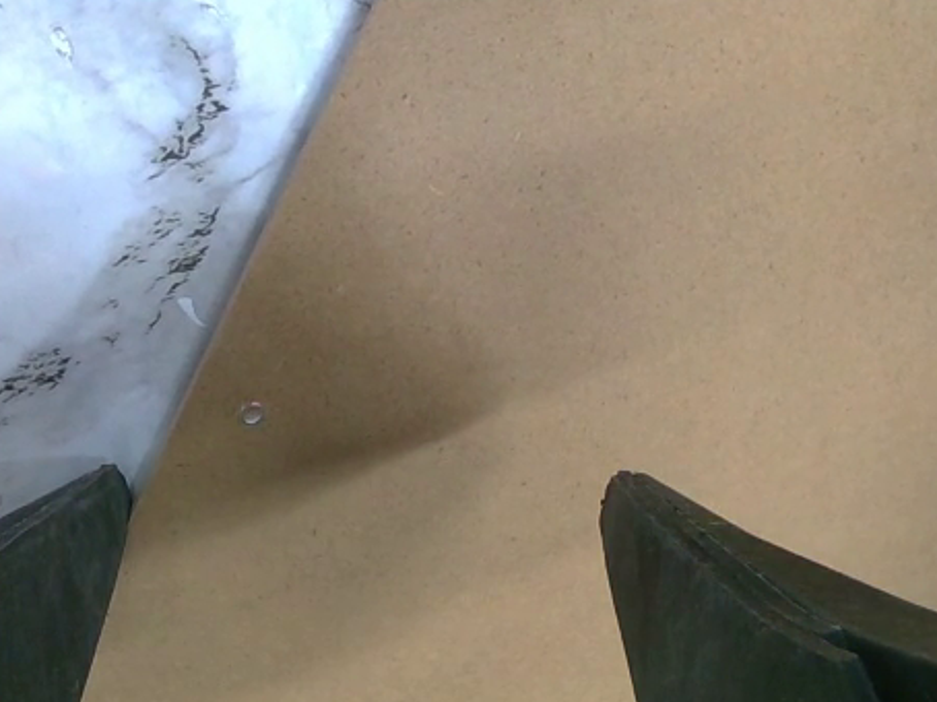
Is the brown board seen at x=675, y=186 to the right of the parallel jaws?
Yes.
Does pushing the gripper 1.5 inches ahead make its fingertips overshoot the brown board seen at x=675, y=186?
No.
